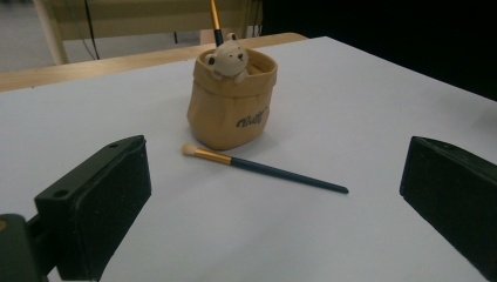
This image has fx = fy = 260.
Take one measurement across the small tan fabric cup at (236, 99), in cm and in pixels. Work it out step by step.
Physical span ≈ 7.4 cm
Opposite edges: (192, 93), (269, 105)
Span in pixels = √((269 - 192)² + (105 - 93)²) = 78 px
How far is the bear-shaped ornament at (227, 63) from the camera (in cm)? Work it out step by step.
Physical span ≈ 3.2 cm
Opposite edges: (214, 77), (243, 48)
Span in pixels = √((243 - 214)² + (77 - 48)²) = 41 px
Depth = focal length × physical span / span in pixels = 260 × 3.2 / 41 = 20.3 cm
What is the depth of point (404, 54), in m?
0.903
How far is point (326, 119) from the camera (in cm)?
32.7
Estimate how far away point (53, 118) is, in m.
0.255
